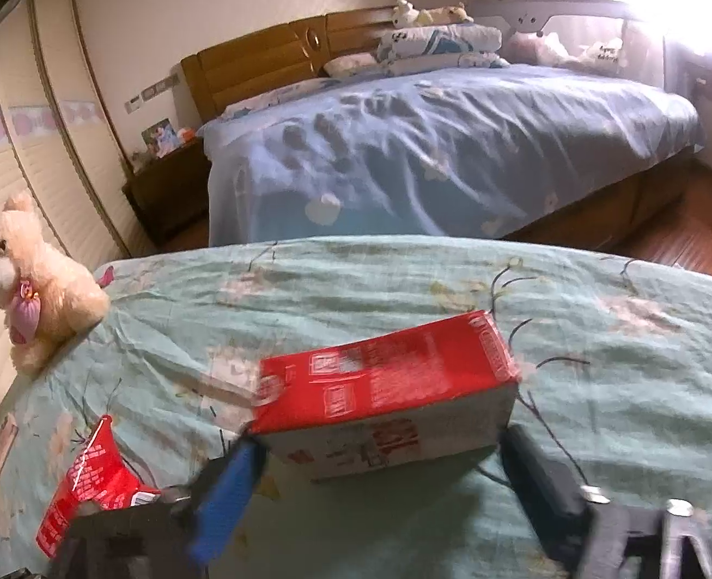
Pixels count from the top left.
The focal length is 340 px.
Operator: what is distance between the spot at pixel (x=396, y=250) and the blue cover at (x=428, y=141)
Reply in plain English.
Robot: Straight-line distance, the spot at pixel (x=396, y=250) to the blue cover at (x=428, y=141): 0.230m.
Operator: Compare the spot at pixel (x=100, y=354) with the blue cover at (x=428, y=141): which one is closer to the camera? Answer in a sentence.
Robot: Depth-wise, of the spot at pixel (x=100, y=354) and the blue cover at (x=428, y=141), the nearer is the spot at pixel (x=100, y=354).
Operator: How much more remote from the camera is the spot at pixel (x=494, y=213) than the spot at pixel (x=449, y=362)? Answer in a sentence.
Robot: With the spot at pixel (x=449, y=362) set to zero depth, the spot at pixel (x=494, y=213) sits at 0.344m.
